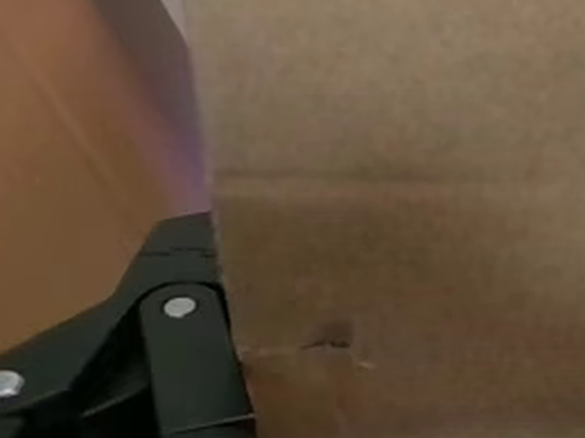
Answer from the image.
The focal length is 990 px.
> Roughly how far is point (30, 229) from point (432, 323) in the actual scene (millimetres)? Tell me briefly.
Around 159 millimeters.
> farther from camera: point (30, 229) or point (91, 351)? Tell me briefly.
My answer is point (30, 229).
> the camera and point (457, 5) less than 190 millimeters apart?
yes
